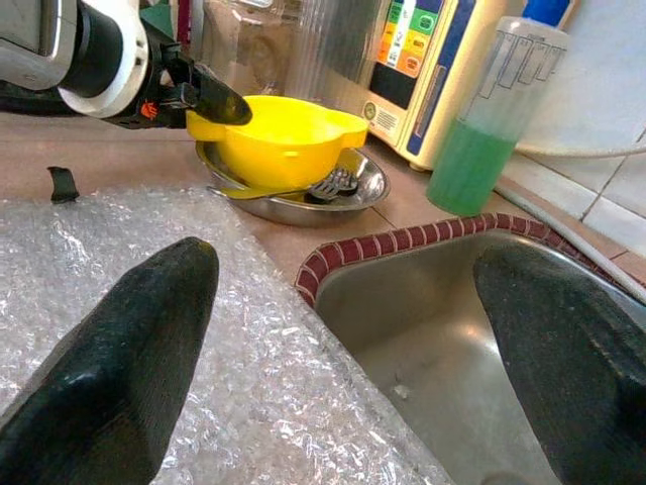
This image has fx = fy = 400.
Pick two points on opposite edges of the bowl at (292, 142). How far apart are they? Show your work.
True size: about 12.3 cm
Endpoints: (212, 142), (363, 142)
Size in pixels = 363 - 212 = 151 px
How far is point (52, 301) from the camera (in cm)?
17.9
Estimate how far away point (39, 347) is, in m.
0.158
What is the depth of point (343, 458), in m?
0.144
